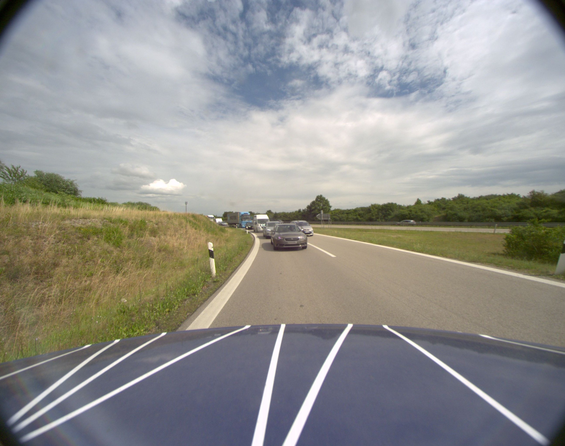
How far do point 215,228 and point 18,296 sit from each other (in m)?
22.4

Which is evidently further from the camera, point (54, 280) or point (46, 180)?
point (46, 180)

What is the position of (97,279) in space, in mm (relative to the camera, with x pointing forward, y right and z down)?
(5948, -5578, 1638)

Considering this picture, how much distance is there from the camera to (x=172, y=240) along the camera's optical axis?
12233 mm

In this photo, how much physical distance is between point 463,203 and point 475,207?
349 cm

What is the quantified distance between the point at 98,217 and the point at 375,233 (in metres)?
27.4

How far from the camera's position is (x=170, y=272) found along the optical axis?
822 cm

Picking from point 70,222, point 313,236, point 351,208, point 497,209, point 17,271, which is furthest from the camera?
point 351,208

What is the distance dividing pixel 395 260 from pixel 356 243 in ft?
19.0

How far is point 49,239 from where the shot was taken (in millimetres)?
6269

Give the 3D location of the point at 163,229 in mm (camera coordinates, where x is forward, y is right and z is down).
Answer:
(12505, -7596, 293)

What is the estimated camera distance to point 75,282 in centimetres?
544

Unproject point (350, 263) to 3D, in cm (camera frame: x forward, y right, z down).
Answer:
(781, 263, 149)

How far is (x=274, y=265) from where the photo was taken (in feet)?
25.0

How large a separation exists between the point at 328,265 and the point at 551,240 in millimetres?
12943

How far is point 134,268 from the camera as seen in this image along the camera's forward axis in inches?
295

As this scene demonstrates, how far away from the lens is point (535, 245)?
11.0 metres

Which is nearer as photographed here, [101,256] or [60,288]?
[60,288]

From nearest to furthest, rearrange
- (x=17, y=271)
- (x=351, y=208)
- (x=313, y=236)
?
(x=17, y=271), (x=313, y=236), (x=351, y=208)

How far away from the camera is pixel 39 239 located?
6056 millimetres

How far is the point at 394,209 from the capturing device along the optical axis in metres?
62.2

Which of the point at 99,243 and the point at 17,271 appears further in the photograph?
the point at 99,243

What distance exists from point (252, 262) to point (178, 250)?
5.53 metres
